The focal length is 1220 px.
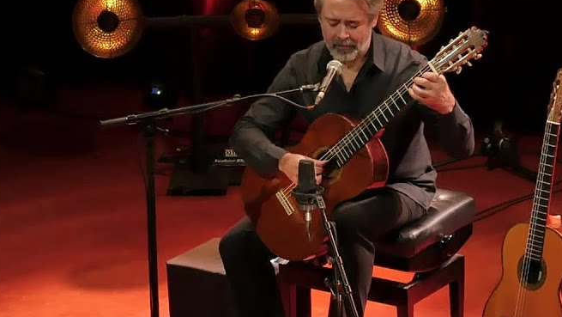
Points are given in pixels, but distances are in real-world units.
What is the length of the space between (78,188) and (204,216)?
39.5 inches

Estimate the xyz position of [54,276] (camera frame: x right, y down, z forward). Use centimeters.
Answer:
(-105, 54, 567)

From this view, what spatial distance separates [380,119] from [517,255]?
67 centimetres

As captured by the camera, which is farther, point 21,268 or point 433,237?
point 21,268

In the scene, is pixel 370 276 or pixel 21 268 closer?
pixel 370 276

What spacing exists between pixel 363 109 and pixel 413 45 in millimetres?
2303

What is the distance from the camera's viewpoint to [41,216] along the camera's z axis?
21.8 ft

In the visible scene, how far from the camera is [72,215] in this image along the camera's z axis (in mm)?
6644

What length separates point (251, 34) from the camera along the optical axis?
686 cm

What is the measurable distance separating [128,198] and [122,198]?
0.03m

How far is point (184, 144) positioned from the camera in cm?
804

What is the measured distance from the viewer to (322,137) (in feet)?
14.1

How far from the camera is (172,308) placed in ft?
16.1

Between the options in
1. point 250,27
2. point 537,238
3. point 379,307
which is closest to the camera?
point 537,238

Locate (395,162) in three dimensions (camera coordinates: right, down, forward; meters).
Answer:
(0.42, 0.02, 4.46)

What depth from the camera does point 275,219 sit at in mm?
4346

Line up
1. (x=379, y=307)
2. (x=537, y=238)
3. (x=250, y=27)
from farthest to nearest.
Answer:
1. (x=250, y=27)
2. (x=379, y=307)
3. (x=537, y=238)

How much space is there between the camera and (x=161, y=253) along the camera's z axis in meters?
5.90

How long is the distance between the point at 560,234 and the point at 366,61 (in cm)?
95

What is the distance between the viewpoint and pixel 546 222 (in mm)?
4115

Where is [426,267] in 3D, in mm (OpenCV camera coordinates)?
(543, 406, 4528)

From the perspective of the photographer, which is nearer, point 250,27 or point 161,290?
point 161,290

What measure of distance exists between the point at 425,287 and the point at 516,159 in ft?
9.02
